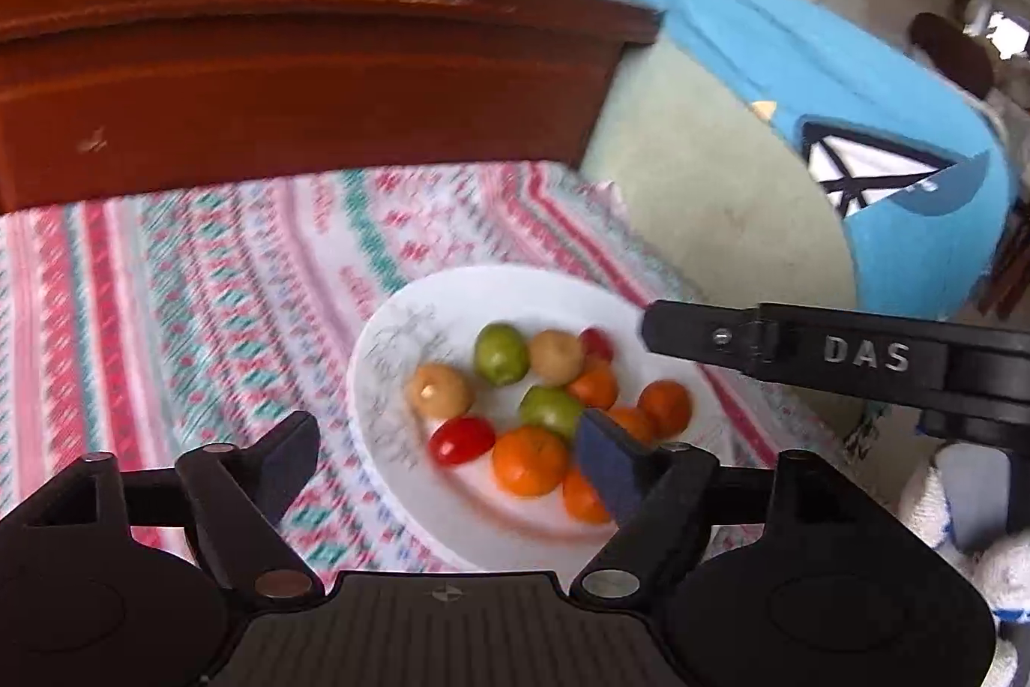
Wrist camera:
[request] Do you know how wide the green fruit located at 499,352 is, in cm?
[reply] 2.7 cm
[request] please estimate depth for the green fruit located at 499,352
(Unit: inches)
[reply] 10.5 in
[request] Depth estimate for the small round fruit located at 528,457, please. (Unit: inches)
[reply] 8.8 in
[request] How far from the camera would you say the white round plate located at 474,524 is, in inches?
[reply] 8.4 in
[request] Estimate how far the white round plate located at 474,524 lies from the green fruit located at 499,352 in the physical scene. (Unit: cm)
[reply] 8.6 cm
